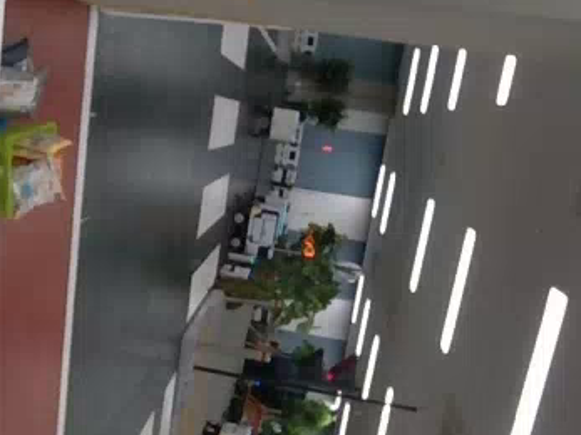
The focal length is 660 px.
For this image, determine the depth of point x=9, y=15.
2.20m

does the camera sit more than 20m from point x=446, y=191
No

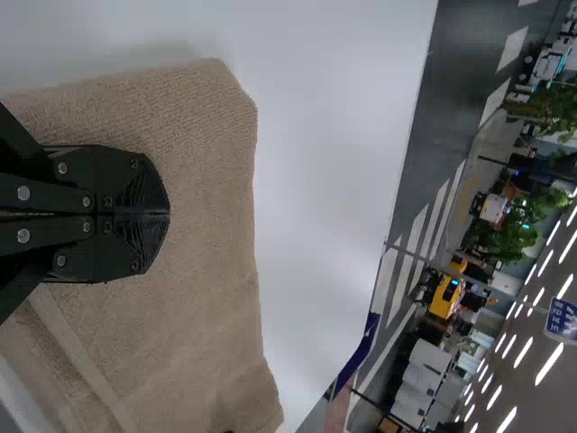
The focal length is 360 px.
For this image, determine the depth of point x=431, y=295.
7.10m

does the camera sit more than 0.4m from point x=260, y=47
No

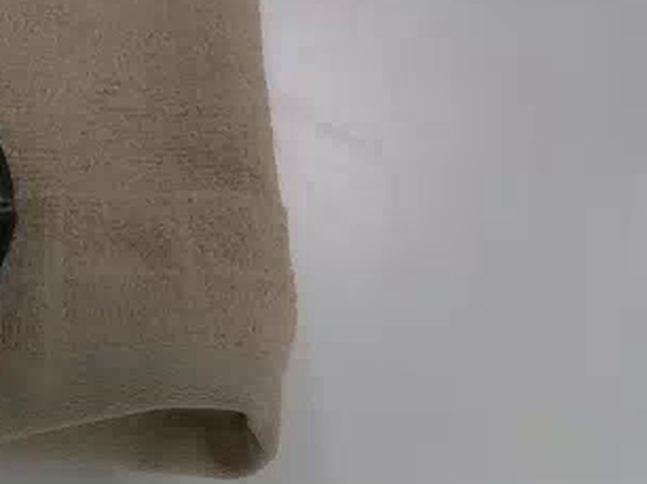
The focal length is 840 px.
For this image, determine the depth of point x=231, y=134.
0.24m

does the camera sit more than 0.6m from point x=402, y=30
No

